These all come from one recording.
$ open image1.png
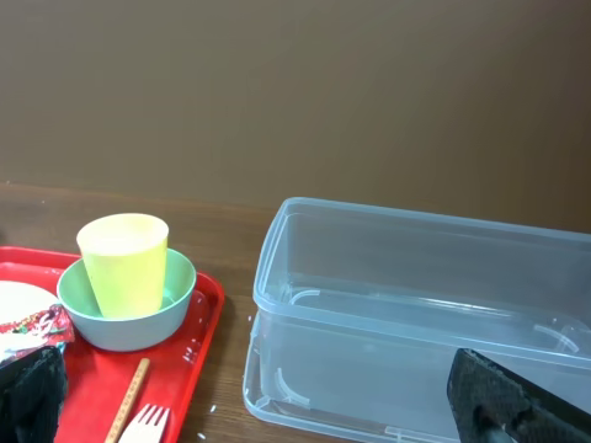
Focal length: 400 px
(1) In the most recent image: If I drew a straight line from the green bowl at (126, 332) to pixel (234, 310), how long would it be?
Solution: ~117 mm
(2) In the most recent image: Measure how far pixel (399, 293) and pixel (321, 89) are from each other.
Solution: ~292 mm
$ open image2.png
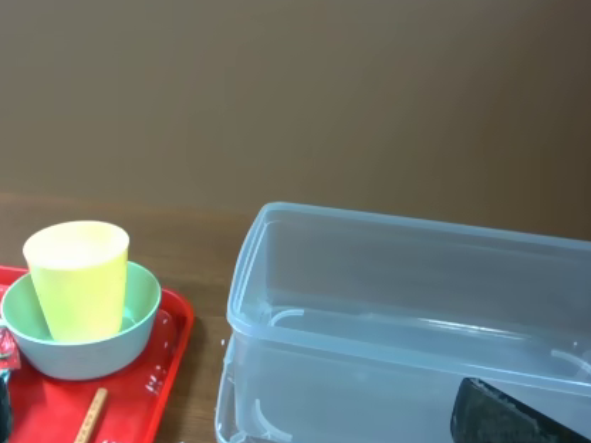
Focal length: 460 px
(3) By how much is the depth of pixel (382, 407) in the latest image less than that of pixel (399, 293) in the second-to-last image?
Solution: 171 mm
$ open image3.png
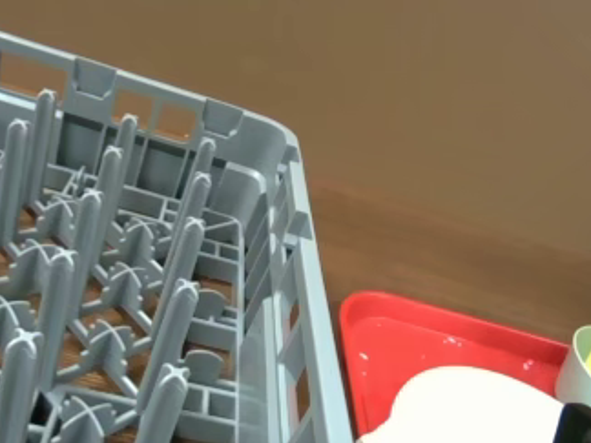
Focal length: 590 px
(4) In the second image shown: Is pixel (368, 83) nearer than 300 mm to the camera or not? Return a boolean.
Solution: False
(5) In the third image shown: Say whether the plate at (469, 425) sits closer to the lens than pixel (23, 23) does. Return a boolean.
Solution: True
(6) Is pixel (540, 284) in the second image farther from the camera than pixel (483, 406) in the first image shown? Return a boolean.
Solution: True
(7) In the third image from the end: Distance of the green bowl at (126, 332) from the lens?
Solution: ~305 mm
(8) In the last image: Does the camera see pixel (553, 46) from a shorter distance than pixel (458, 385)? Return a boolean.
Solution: False
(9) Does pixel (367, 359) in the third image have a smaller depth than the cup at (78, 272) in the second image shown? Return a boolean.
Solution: False
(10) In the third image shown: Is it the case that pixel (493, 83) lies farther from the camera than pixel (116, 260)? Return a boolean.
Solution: True
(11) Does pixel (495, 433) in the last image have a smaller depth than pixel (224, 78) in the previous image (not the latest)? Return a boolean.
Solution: True
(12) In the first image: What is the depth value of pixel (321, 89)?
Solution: ~553 mm
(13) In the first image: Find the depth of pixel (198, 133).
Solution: ~582 mm
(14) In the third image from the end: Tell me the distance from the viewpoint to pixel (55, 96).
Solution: ~560 mm
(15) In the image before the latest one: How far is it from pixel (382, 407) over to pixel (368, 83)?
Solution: ~399 mm
